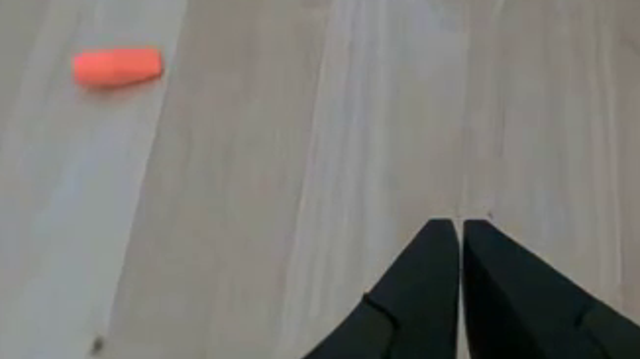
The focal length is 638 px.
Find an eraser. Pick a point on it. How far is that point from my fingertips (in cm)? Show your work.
Where the fingertips would meet: pixel (460, 253), depth ~ 11.0 cm
Eraser: pixel (120, 67), depth ~ 19.4 cm
Forward = object depth - fingertip depth = 19.4 - 11.0 = 8.4 cm
Right of the fingertips ~ -9.6 cm
Down from the fingertips ~ -4.2 cm
Straight-line distance = sqrt(forward**2 + right**2 + down**2) = sqrt(8.4**2 + (-9.6)**2 + (-4.2)**2) = 13.4 cm
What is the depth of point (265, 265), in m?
0.18
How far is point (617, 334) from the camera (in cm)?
6.6
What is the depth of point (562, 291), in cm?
7.7
